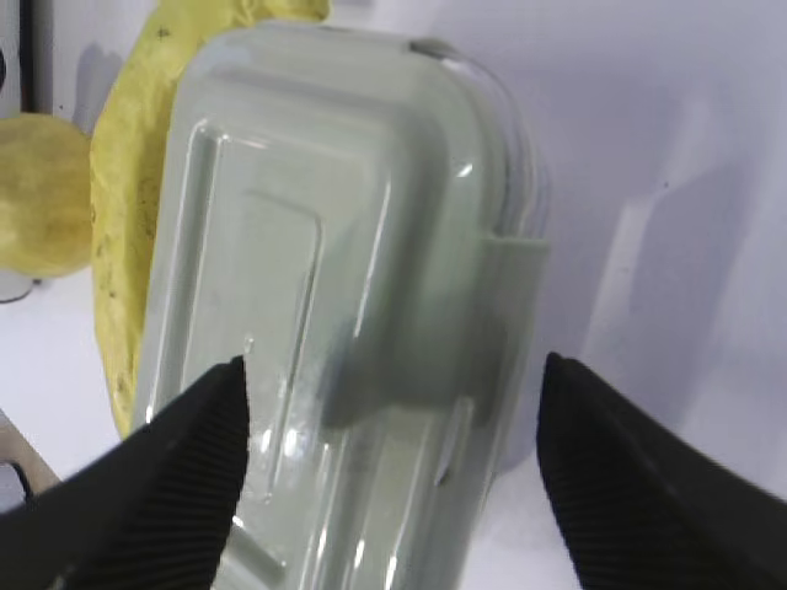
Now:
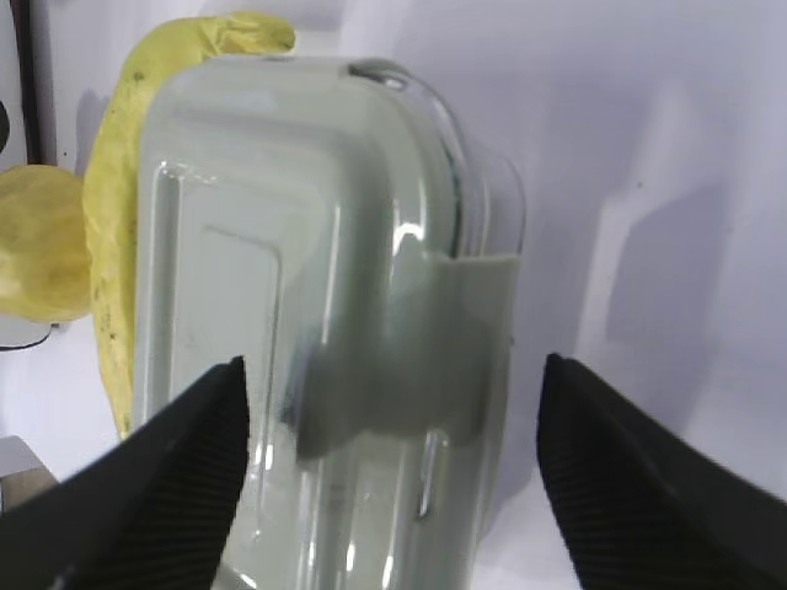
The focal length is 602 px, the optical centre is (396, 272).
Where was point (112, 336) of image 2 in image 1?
[112, 294]
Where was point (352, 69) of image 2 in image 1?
[412, 46]
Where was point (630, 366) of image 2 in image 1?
[639, 358]
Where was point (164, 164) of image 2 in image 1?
[203, 123]
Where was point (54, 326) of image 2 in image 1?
[36, 282]
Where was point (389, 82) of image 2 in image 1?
[450, 62]
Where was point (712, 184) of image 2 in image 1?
[736, 190]
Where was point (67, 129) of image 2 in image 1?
[66, 81]
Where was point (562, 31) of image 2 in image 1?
[603, 30]
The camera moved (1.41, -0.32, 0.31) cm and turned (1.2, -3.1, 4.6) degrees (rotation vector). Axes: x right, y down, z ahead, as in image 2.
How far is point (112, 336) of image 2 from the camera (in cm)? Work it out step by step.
Match in image 1: (112, 294)
Lens distortion: small
Without the rotation = (112, 294) rotated by (-1.2, 3.1, -4.6) degrees = (154, 327)
Shift in x = 154 - 112 = 42 px
Pixels from centre = 154 - 396 = -242 px
Depth = (focal length · move right - pixels from centre · move ahead) / shift = (602 · 1.41 - (-242) · 0.31) / 42 = (848.82 - (-75.02)) / 42 = 923.84 / 42 = 22.0 cm
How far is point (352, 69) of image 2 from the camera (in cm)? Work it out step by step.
Match in image 1: (412, 46)
Lens distortion: small
Without the rotation = (412, 46) rotated by (-1.2, 3.1, -4.6) degrees = (427, 58)
Shift in x = 427 - 352 = 75 px
Pixels from centre = 427 - 396 = 31 px
Depth = (focal length · move right - pixels from centre · move ahead) / shift = (602 · 1.41 - 31 · 0.31) / 75 = (848.82 - 9.61) / 75 = 839.21 / 75 = 11.2 cm
